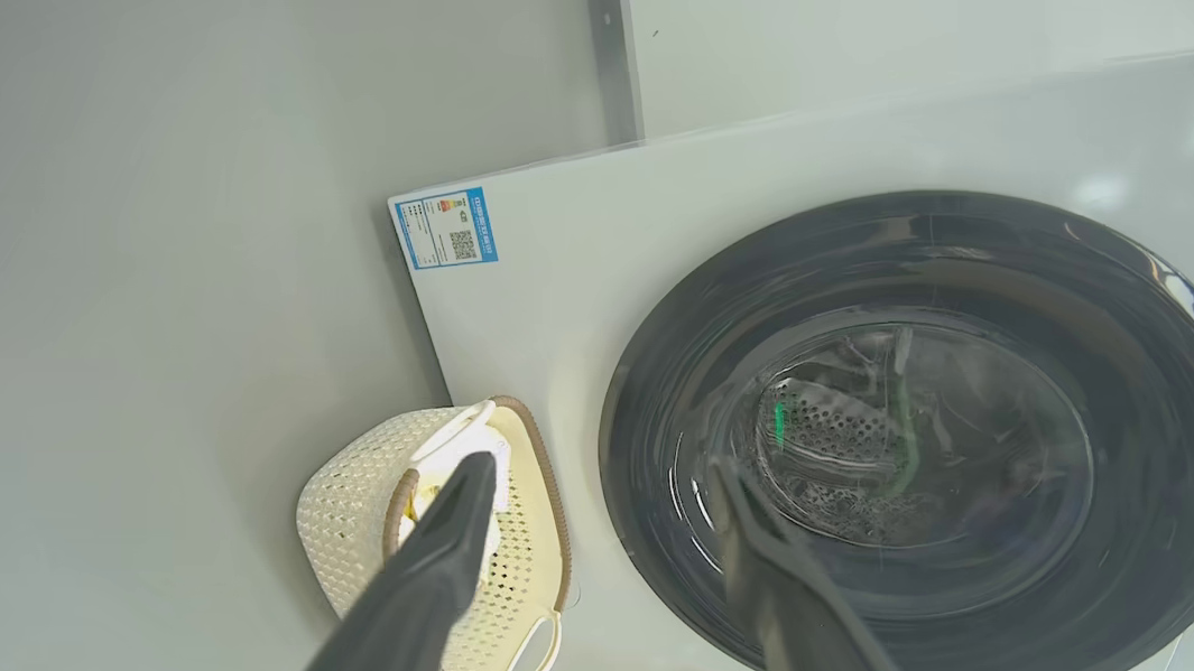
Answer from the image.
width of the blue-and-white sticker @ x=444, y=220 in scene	6.4 cm
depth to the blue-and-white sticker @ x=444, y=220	51.6 cm
